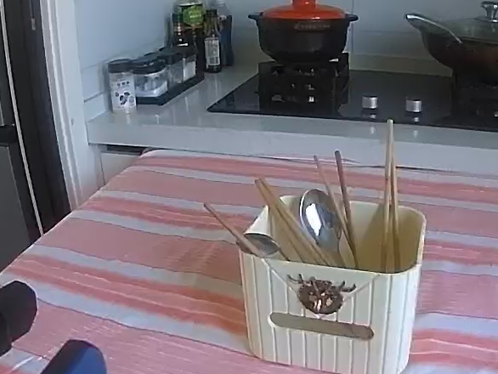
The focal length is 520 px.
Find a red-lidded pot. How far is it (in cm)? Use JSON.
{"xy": [296, 31], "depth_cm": 109.9}
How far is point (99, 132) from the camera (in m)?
1.03
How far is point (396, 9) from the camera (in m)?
1.35
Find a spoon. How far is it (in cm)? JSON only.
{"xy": [315, 208], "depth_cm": 53.5}
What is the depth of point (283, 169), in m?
0.91
